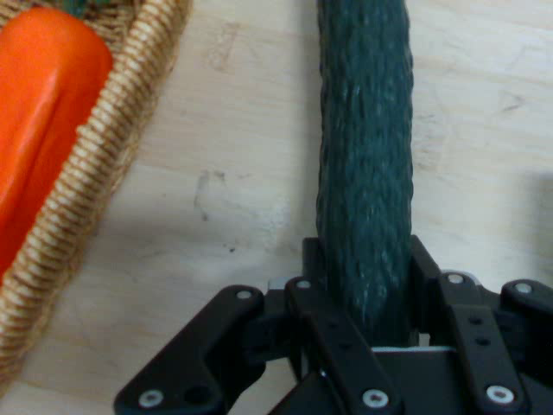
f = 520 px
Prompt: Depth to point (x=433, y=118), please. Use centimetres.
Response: 21.4 centimetres

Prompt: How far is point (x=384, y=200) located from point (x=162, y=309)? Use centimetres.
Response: 9.5 centimetres

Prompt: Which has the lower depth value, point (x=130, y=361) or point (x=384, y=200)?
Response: point (x=384, y=200)

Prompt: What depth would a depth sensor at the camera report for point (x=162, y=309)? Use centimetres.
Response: 20.0 centimetres

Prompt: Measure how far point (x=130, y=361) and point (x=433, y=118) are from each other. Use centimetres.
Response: 15.3 centimetres

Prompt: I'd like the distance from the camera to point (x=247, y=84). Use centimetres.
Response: 21.8 centimetres

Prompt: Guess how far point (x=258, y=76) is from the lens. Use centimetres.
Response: 21.8 centimetres

